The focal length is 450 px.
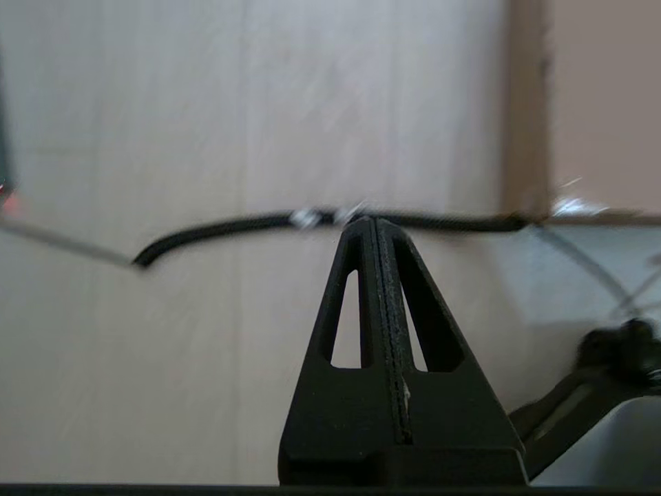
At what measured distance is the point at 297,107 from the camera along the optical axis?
64.9 centimetres

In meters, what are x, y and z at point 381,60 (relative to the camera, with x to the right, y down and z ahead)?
(0.073, -0.269, 0.644)

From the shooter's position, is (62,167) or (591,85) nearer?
(591,85)

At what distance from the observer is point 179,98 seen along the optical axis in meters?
0.654

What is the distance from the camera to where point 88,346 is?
2.189 feet

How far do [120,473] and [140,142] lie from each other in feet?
1.618

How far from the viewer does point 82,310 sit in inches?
26.25

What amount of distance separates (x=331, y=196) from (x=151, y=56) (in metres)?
0.332

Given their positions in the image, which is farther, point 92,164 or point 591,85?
point 92,164

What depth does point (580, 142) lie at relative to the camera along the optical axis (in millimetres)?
471

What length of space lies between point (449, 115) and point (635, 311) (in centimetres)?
38.4

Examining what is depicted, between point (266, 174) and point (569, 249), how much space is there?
0.445 m

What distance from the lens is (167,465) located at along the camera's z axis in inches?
26.05

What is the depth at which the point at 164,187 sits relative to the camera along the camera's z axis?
2.157 feet

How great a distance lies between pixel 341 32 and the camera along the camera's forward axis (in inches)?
25.38

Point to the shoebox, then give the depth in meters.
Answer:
[651,104], 0.475 meters

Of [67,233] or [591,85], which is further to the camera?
[67,233]

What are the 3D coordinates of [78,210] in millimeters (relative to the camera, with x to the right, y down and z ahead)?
(-373, -55, 663)
